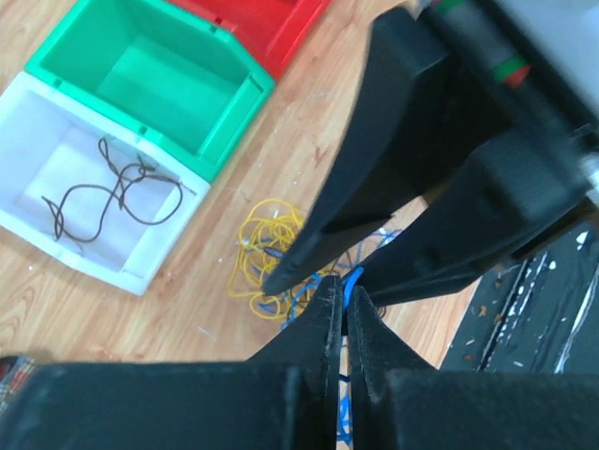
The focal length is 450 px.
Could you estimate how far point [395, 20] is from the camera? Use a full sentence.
Measured from the camera, point [395, 20] is 10.8 cm away.

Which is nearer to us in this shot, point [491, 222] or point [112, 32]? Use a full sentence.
Comparing how far point [491, 222] and point [112, 32] are from the camera, the nearer is point [491, 222].

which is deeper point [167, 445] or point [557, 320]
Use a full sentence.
Of point [167, 445] and point [557, 320], the one sitting further away is point [557, 320].

